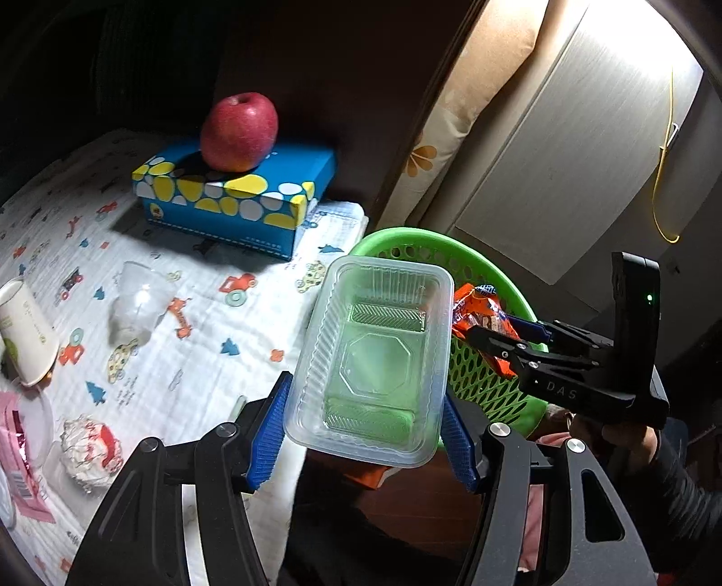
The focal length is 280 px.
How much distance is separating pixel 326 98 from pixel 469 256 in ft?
0.942

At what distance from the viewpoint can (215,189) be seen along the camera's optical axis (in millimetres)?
231

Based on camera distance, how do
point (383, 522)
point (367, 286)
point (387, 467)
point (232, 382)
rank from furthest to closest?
point (383, 522) → point (387, 467) → point (232, 382) → point (367, 286)

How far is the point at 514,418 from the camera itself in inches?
9.74

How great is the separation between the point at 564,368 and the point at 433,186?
2.618ft

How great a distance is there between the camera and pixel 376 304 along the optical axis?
0.488 feet

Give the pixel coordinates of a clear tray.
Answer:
(375,356)

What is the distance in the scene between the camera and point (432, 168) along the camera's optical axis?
24.46 inches

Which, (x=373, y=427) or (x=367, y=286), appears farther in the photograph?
(x=367, y=286)

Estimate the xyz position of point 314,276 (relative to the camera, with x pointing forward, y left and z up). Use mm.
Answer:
(302, 51, 33)

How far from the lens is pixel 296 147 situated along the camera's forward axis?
1.001 ft

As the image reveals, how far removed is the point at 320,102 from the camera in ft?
0.953

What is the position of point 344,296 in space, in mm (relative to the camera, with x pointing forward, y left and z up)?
(149, 8, 6)

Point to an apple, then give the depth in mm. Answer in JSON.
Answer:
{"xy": [239, 132], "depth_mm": 202}

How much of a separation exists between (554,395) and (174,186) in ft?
1.239

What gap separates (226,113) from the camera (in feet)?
0.627

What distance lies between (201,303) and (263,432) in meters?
0.216

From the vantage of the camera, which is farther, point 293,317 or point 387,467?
point 387,467

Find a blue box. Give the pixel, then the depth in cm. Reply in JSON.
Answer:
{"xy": [253, 198], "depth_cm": 23.6}

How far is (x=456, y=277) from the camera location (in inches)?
14.86
